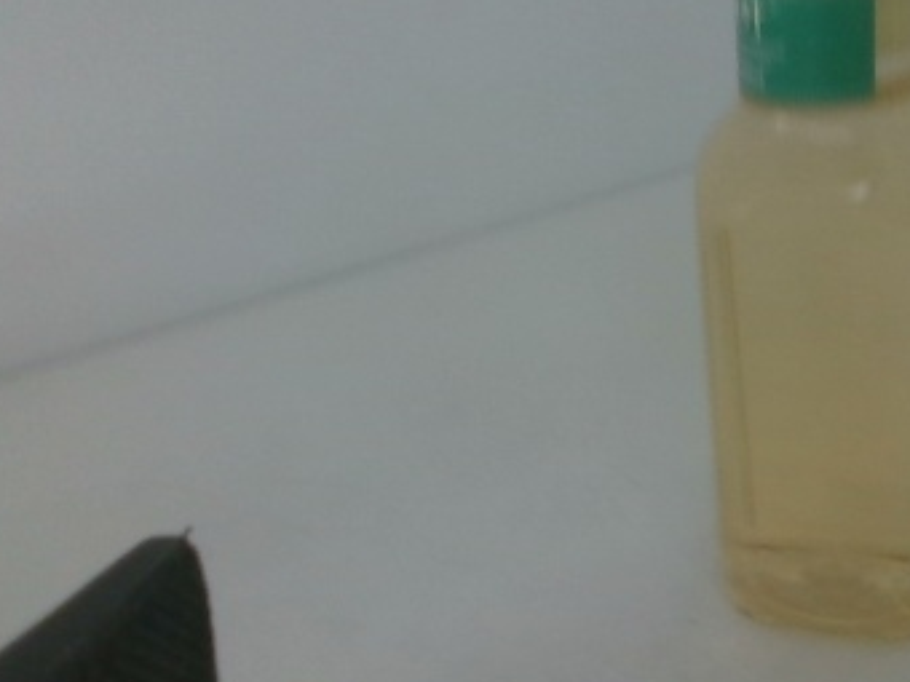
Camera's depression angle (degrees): 30 degrees
